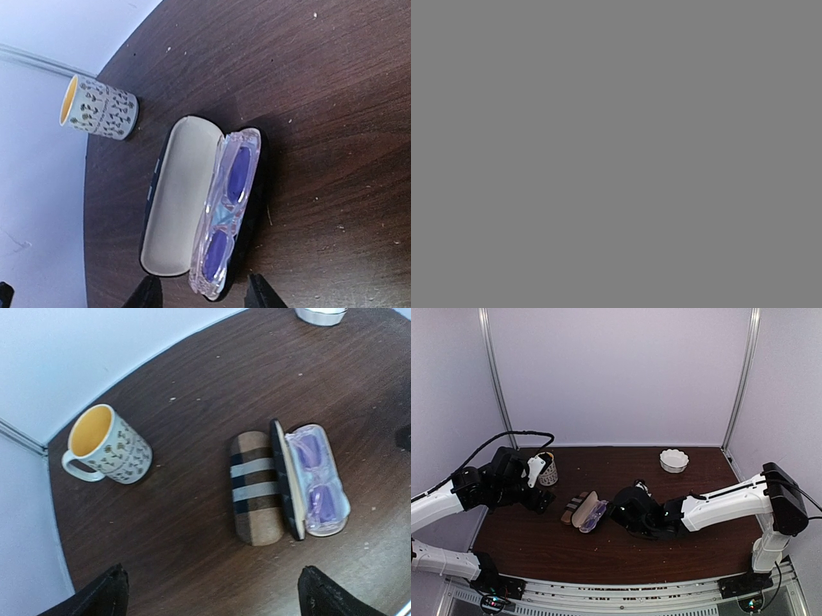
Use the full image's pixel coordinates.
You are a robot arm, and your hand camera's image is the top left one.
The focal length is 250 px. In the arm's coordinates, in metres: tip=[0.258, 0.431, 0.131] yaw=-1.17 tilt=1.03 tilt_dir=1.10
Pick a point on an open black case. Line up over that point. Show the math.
Open black case: pixel (179, 192)
Going straight down, the gripper lands at: (314, 252)
Error right in the image ≈ -0.095 m
Error up in the image ≈ 0.057 m
Image right, in the arm's axes = (cos(yaw), sin(yaw)) = (cos(-1.17), sin(-1.17)) = (0.390, -0.921)
Image up, in the arm's axes = (-sin(yaw), cos(yaw)) = (0.921, 0.390)
Move = error right × image right + error up × image up = -0.095 × (0.390, -0.921) + 0.057 × (0.921, 0.390) = (0.015, 0.110) m
Goal = tip + move = (0.258, 0.431) + (0.015, 0.110) = (0.273, 0.541) m
Length of the move = √(0.015² + 0.110²) = 0.111 m
Lined up already (within 0.02 m)? 0.111 ≥ 0.02, so no
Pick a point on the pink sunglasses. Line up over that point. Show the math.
Pink sunglasses: pixel (225, 214)
Going straight down, the gripper lands at: (314, 252)
Error right in the image ≈ -0.068 m
Error up in the image ≈ 0.036 m
Image right, in the arm's axes = (cos(yaw), sin(yaw)) = (cos(-1.17), sin(-1.17)) = (0.390, -0.921)
Image up, in the arm's axes = (-sin(yaw), cos(yaw)) = (0.921, 0.390)
Move = error right × image right + error up × image up = -0.068 × (0.390, -0.921) + 0.036 × (0.921, 0.390) = (0.007, 0.077) m
Goal = tip + move = (0.258, 0.431) + (0.007, 0.077) = (0.265, 0.508) m
Length of the move = √(0.007² + 0.077²) = 0.077 m
Lined up already (within 0.02 m)? 0.077 ≥ 0.02, so no
